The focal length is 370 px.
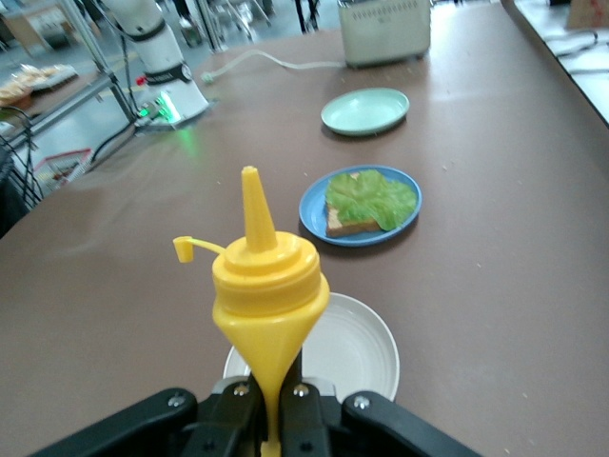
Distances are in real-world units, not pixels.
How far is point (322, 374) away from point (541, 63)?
3.031ft

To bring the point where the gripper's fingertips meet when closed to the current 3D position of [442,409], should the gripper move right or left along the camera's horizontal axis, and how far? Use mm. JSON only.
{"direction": "right", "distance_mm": 146}

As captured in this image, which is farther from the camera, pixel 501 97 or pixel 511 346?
pixel 501 97

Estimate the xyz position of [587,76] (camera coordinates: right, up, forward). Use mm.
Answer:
(612, 335, 796)

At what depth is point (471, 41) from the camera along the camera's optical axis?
1088mm

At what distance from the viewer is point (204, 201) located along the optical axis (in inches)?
29.35

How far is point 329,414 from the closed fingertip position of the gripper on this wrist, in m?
0.055

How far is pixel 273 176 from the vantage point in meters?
0.758

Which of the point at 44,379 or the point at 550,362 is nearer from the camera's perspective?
the point at 550,362

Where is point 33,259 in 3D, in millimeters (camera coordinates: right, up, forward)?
(-539, -58, 720)

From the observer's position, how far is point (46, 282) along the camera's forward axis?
0.657 meters

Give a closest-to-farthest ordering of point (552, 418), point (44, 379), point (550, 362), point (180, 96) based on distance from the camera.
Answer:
point (552, 418)
point (550, 362)
point (44, 379)
point (180, 96)

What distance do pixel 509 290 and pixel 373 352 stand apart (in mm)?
188

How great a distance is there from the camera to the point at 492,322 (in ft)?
1.388

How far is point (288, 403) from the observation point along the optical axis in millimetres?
112

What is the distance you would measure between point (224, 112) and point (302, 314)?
1.053 meters

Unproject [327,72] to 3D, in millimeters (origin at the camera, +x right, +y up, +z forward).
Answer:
(65, 488, 1138)

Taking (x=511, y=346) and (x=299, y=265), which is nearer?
(x=299, y=265)

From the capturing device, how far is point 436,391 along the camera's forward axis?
37.9cm

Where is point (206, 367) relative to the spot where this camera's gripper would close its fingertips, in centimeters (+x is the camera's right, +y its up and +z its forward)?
(-11.4, -11.2, 29.3)

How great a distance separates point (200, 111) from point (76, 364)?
32.38 inches

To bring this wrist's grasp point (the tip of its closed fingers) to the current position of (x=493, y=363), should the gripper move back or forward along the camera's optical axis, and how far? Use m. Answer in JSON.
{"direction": "forward", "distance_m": 0.224}

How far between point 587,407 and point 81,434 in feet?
1.374

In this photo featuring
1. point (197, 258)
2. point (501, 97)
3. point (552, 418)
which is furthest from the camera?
point (501, 97)

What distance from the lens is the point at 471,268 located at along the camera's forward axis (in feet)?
1.592

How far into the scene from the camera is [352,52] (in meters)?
1.088

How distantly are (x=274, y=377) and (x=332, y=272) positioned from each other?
0.411 metres
